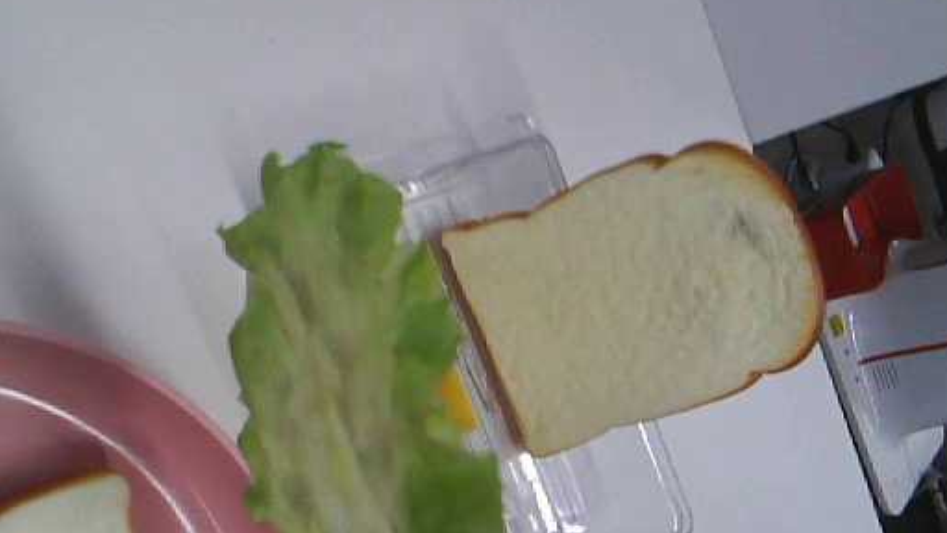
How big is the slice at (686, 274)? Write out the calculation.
True size ≈ 13.0 cm
Edges: (485, 352), (801, 231)
Apparent size = sqrt((801 - 485)^2 + (352 - 231)^2) = 338 px
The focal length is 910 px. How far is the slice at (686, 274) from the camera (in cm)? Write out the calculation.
Depth = focal length * true size / apparent size = 910 * 13.0 / 338 = 35.0 cm
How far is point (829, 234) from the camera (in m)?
1.714
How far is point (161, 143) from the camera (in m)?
0.319
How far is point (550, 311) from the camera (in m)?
0.375
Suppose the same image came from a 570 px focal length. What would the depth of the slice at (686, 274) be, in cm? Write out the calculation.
Depth = focal length * true size / apparent size = 570 * 13.0 / 338 = 21.9 cm
